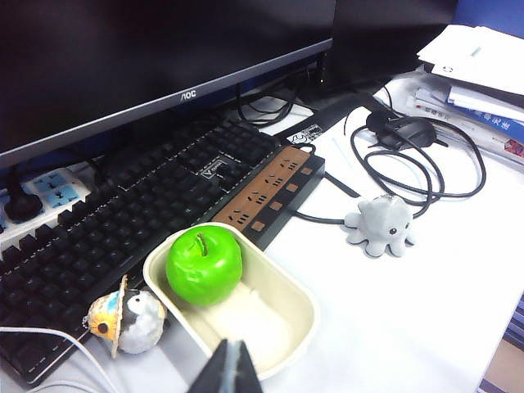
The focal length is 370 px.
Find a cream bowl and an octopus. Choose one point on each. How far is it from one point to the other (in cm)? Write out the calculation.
Cream bowl: pixel (303, 323), depth ≈ 36.8 cm
Octopus: pixel (381, 225), depth ≈ 45.6 cm
Offset in the image plane ≈ 13.7 cm
Depth offset = 45.6 - 36.8 = 8.8 cm
Distance = √(offset in the image plane² + depth offset²) = √(13.7² + 8.8²) = 16.3 cm
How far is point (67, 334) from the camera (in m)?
0.35
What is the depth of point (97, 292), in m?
0.37
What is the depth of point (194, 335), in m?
0.33
